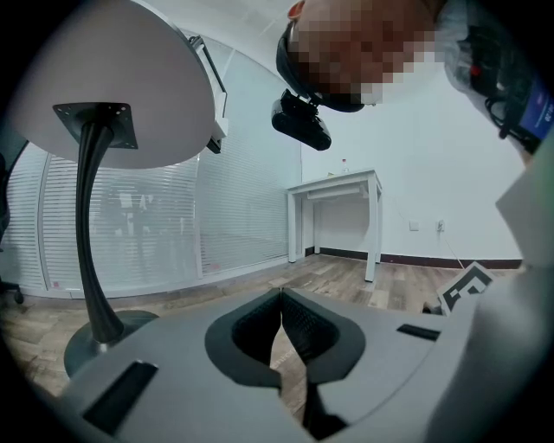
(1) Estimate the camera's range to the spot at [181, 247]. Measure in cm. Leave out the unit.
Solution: 63.6
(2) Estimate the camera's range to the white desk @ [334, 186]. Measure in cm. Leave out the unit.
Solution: 93.2
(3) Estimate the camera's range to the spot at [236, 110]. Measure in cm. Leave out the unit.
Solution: 87.8
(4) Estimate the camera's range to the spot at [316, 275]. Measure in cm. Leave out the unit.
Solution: 88.7
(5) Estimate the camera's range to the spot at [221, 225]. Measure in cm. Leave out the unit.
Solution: 81.3
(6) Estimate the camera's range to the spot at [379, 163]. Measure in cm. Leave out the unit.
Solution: 103.3
